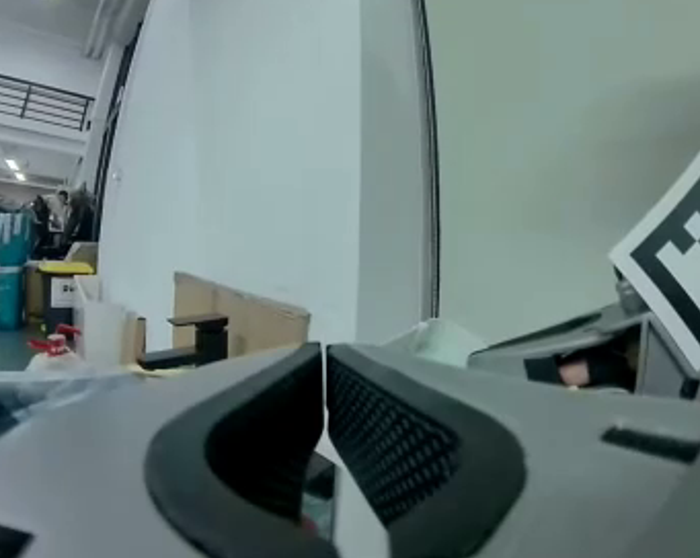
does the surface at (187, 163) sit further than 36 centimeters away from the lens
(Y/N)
Y
